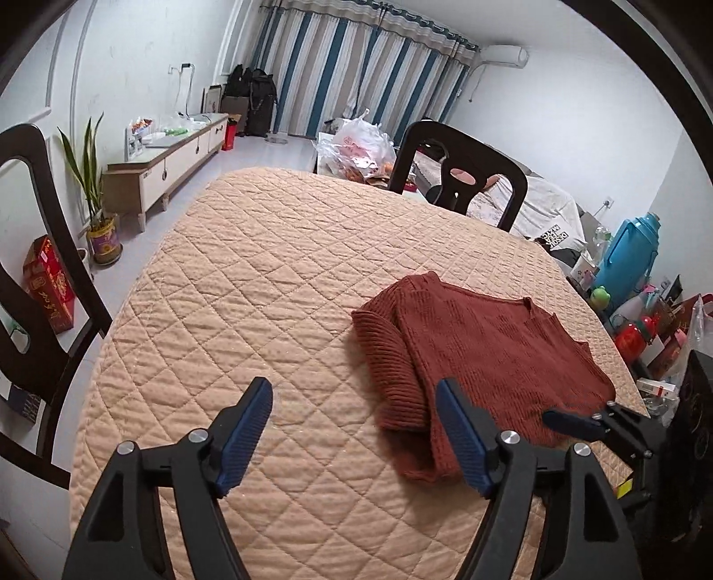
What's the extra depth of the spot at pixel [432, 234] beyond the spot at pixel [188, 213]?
Approximately 137 mm.
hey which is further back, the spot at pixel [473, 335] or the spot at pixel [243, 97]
The spot at pixel [243, 97].
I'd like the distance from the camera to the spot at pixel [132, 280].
Approximately 998 mm.
